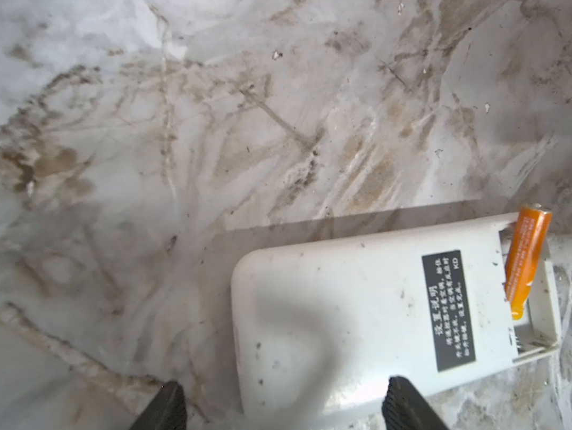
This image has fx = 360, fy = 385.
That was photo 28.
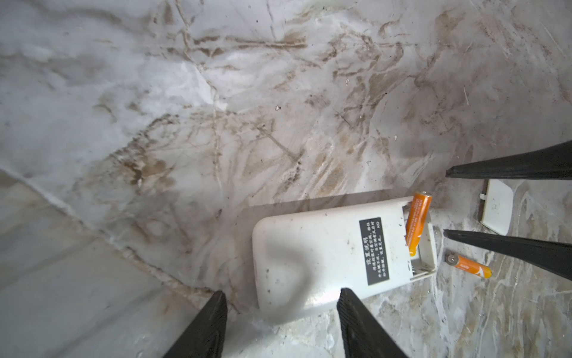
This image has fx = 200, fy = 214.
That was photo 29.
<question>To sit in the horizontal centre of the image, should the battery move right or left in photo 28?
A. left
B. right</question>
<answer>A</answer>
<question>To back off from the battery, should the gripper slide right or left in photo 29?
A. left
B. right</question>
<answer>A</answer>
